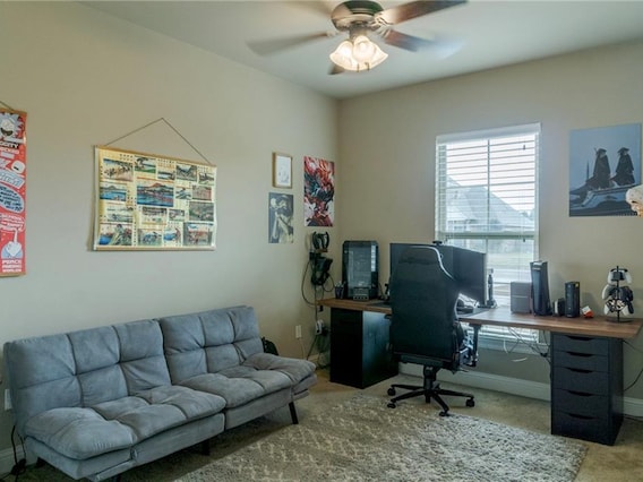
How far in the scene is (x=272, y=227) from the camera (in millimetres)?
4372

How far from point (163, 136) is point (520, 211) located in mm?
2979

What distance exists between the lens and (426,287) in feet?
11.2

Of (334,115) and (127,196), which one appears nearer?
(127,196)

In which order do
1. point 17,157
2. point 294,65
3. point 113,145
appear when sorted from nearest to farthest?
point 17,157
point 113,145
point 294,65

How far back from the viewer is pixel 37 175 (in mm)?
2776

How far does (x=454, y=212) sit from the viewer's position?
4406 millimetres

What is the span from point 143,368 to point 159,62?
2.17 m

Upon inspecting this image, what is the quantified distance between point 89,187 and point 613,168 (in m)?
3.77

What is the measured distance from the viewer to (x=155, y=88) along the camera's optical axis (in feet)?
11.2

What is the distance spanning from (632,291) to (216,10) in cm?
358

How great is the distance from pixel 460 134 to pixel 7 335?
12.5 ft

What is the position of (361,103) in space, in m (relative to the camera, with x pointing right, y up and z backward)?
(0.43, 1.47, -4.99)

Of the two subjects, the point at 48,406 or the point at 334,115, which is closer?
the point at 48,406

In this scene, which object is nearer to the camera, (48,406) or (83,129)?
(48,406)

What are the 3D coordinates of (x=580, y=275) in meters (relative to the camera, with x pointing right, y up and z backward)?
(2.07, -0.28, -3.71)

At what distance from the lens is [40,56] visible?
2794 mm

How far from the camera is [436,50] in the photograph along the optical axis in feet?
10.0

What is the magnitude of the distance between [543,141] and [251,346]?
2.93 metres

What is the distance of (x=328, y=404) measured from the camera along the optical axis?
3758 mm

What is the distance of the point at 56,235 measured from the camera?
286cm

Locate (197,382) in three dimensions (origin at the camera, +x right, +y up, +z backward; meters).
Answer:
(-0.80, -0.92, -3.03)

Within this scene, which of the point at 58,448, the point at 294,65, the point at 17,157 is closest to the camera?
the point at 58,448
